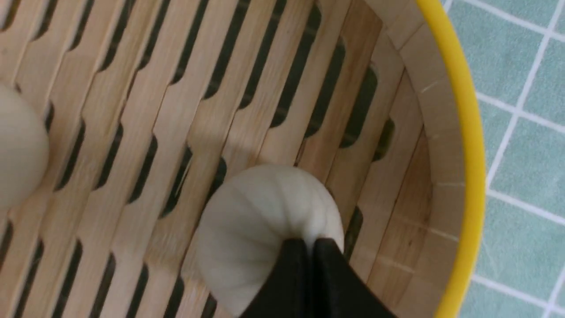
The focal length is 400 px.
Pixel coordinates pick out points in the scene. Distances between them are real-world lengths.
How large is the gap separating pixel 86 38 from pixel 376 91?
0.413ft

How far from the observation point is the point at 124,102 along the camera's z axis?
6.76 inches

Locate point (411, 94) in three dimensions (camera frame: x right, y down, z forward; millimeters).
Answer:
(51, -31, 171)

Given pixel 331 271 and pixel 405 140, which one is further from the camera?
pixel 405 140

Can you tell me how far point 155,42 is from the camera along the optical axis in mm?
173

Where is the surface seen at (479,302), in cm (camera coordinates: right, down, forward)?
(8.6, 6.3, 18.5)

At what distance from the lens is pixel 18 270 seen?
0.17 metres

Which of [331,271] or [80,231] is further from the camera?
[80,231]

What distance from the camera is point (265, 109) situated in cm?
17.2

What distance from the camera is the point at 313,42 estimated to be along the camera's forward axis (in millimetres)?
172

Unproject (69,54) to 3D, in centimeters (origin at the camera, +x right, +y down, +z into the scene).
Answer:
(-9.5, -4.8, 17.2)

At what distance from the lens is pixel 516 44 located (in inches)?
7.61

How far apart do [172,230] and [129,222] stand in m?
0.02

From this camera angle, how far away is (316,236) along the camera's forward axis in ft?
0.40

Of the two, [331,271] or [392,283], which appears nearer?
[331,271]

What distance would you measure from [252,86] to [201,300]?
9.4 centimetres

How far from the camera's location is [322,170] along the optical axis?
17.1cm

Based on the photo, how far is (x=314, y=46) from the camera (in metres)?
0.17

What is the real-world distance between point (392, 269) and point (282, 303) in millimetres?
98

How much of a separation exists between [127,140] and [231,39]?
0.06m

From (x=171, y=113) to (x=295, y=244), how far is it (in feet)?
0.30
